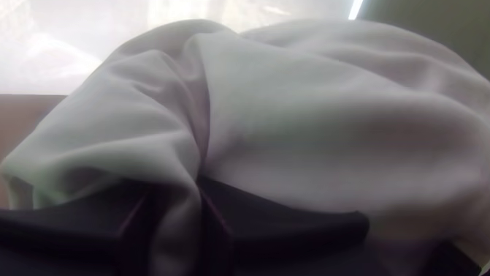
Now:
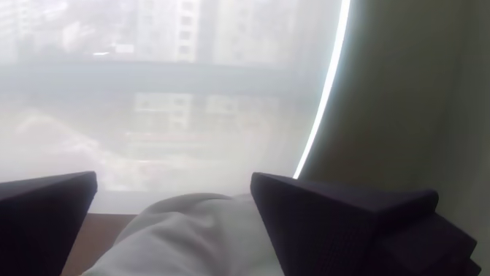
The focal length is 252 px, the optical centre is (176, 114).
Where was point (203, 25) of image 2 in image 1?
out of view
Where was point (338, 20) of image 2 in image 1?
out of view
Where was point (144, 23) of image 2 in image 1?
out of view
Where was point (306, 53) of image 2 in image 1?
out of view
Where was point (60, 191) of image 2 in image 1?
on the gripper
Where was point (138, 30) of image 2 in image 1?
out of view
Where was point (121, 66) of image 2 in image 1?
out of view
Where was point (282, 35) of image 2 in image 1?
out of view
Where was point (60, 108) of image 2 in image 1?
out of view
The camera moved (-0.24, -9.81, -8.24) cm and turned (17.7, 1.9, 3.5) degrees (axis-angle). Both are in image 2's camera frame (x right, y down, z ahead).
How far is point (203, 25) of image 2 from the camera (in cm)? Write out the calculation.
Same point in image 1: out of view, so can't triangulate
Estimated depth ≈ 48.3 cm
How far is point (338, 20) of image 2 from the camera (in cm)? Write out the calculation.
Same point in image 1: out of view, so can't triangulate
Estimated depth ≈ 48.9 cm
